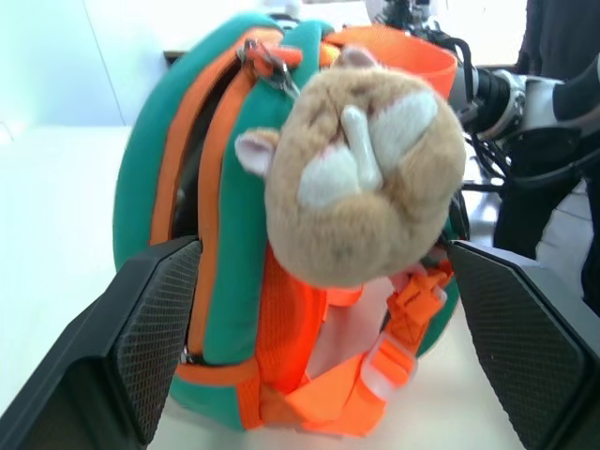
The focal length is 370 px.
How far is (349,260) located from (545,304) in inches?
2.06

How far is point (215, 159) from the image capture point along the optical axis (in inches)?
5.56

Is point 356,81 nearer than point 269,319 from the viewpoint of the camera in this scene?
Yes

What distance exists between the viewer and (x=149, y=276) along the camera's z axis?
72 millimetres

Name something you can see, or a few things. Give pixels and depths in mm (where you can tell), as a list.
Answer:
- plush [365,179]: 112 mm
- backpack [179,169]

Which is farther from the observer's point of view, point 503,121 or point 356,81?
point 503,121

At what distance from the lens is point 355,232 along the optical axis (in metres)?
0.11

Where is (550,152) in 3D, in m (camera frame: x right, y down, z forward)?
(0.227, -0.067, 0.332)

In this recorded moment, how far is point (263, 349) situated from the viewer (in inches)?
7.09

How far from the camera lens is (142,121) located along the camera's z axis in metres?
0.15

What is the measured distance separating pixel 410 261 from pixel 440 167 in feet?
0.10

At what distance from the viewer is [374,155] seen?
114 mm

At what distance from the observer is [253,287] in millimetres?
154

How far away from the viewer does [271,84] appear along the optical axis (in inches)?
5.66

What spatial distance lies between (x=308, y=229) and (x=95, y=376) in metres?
0.07

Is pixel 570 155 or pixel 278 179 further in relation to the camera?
pixel 570 155

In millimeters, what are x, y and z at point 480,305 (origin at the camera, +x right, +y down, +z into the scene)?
(42, 19, 86)

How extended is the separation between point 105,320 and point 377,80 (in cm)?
10.2
